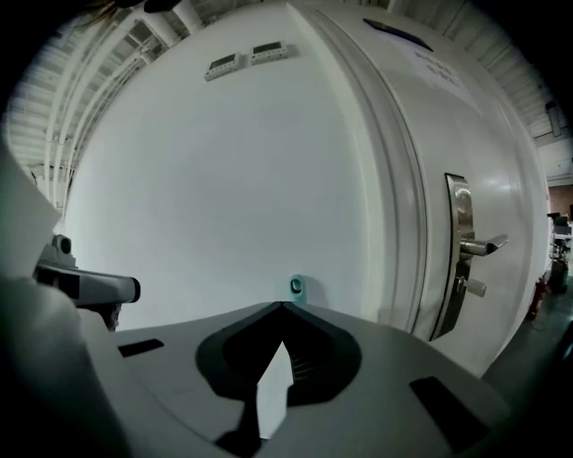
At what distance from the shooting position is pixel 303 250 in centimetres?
18.5

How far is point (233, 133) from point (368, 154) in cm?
21.0

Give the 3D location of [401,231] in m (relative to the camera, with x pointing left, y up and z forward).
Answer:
(-0.146, 0.000, 0.141)

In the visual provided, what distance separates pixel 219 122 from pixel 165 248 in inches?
10.33

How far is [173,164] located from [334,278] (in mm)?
359

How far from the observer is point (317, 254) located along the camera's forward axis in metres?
0.18

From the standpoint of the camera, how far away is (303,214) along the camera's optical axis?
182 millimetres

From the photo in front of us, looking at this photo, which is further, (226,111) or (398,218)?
(226,111)

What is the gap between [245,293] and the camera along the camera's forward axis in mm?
198

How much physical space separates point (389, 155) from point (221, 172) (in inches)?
9.58

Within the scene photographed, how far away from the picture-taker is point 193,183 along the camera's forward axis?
202 mm

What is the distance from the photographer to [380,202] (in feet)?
0.47

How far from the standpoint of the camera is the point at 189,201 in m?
0.20

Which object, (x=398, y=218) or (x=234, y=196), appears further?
(x=234, y=196)

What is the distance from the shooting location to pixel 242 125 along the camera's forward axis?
18.6cm

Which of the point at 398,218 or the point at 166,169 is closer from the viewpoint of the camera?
the point at 398,218

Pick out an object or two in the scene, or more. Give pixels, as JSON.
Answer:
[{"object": "metal lever handle", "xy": [470, 247]}]

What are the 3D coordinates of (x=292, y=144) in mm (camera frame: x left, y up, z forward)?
(-9, 127, 178)
